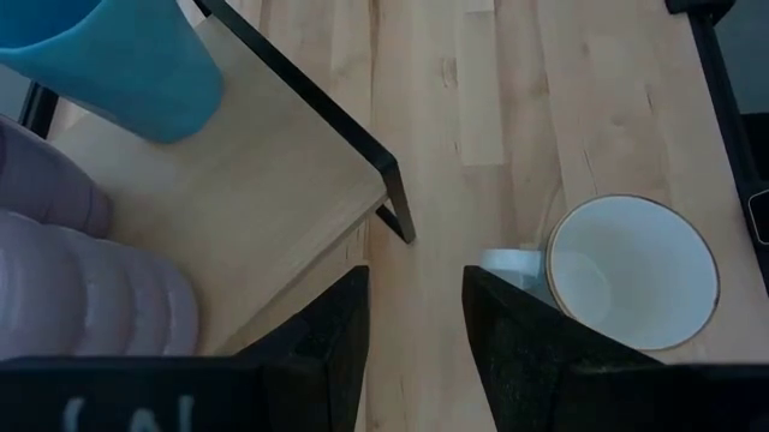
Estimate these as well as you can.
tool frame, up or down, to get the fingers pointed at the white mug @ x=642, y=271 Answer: down
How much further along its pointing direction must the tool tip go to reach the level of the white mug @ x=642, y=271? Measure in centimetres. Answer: 12.6 centimetres
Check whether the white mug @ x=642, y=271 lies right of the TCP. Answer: yes
